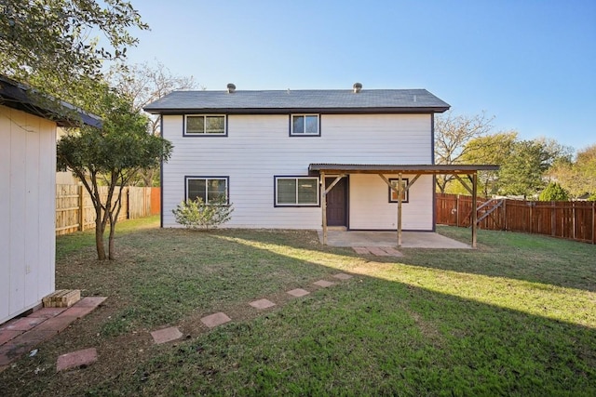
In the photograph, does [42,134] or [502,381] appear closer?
[502,381]

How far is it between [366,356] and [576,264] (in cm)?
653

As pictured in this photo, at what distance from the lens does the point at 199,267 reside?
514cm

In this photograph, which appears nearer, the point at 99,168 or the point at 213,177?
the point at 99,168

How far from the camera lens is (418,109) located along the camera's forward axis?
31.6 ft

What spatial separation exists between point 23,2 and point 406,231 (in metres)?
10.6

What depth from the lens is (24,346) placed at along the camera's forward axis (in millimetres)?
2436

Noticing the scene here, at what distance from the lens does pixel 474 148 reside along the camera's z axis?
2006cm

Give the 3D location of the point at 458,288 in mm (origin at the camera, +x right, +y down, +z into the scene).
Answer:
(2560, 1439, 4172)

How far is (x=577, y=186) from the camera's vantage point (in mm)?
19203

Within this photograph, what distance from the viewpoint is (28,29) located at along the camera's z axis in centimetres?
232

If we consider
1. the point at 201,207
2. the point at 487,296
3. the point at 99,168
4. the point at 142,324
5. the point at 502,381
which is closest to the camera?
the point at 502,381

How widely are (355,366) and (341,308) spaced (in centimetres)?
117

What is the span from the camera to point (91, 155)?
460cm

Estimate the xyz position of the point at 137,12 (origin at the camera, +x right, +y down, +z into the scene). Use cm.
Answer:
(-196, -227, 319)

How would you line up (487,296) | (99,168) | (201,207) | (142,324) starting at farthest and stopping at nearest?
(201,207), (99,168), (487,296), (142,324)

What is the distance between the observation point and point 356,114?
33.1 feet

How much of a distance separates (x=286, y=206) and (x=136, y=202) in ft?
29.5

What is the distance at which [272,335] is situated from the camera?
2713mm

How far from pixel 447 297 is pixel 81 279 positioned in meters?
5.77

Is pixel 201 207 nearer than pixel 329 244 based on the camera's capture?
No

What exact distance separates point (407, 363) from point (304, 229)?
8.03 metres

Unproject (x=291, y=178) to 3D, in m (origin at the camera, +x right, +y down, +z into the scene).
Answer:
(-0.27, -0.77, 10.27)
